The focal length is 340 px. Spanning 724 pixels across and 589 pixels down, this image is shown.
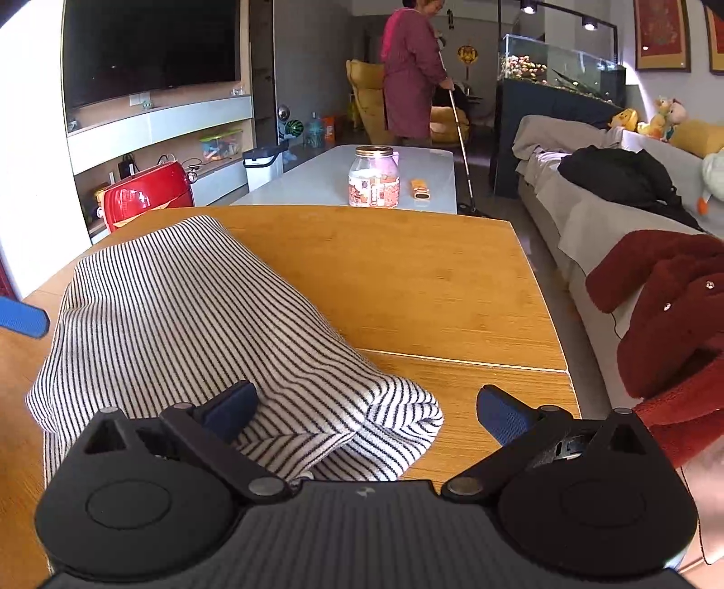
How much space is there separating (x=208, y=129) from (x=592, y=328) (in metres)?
2.752

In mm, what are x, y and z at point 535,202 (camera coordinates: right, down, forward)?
(940, -581, 1653)

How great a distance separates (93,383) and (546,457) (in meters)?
0.189

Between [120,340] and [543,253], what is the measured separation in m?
1.662

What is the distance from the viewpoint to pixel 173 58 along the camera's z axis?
4.846 ft

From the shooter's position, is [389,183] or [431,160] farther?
[431,160]

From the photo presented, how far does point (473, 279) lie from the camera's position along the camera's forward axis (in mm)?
284

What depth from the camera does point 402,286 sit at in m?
0.276

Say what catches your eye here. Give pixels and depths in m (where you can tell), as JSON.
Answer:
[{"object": "glass jar", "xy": [374, 177]}, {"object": "striped garment", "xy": [181, 308], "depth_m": 0.174}]

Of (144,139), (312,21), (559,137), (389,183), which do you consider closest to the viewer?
(389,183)

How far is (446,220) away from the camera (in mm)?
396

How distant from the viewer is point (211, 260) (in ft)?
0.718

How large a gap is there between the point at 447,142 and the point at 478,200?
0.481 metres

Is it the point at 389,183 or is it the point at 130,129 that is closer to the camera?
the point at 389,183

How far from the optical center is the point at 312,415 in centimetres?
13.2

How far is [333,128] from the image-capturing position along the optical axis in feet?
14.077

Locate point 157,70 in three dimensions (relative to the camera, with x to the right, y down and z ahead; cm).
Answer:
(-129.6, -146.5, 140.5)

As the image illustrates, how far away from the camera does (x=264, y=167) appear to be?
66.52 inches
